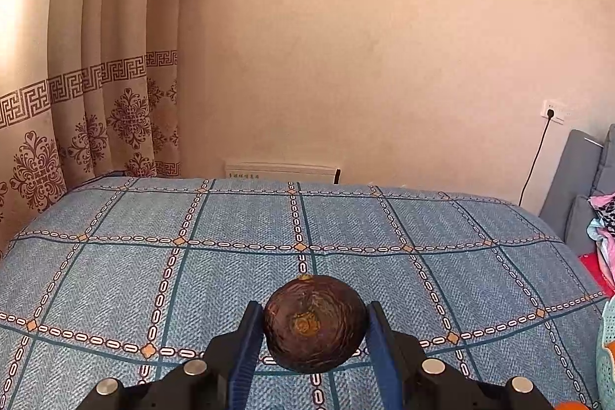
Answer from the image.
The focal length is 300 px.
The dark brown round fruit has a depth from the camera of 10.9 cm.
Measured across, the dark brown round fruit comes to 4.0 cm.
